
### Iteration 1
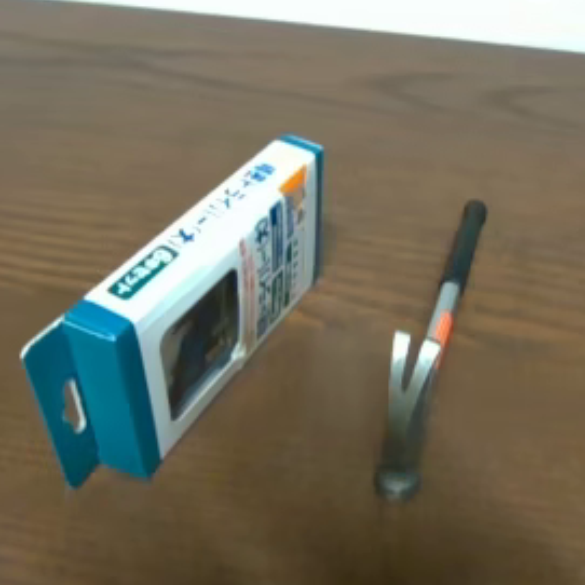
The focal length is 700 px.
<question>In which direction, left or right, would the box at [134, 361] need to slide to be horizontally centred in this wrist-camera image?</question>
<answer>Right</answer>

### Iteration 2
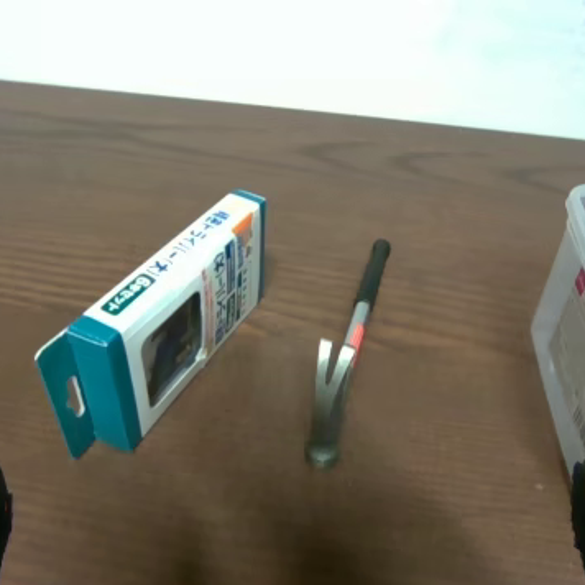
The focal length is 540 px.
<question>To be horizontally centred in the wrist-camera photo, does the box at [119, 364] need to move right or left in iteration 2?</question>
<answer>Right</answer>
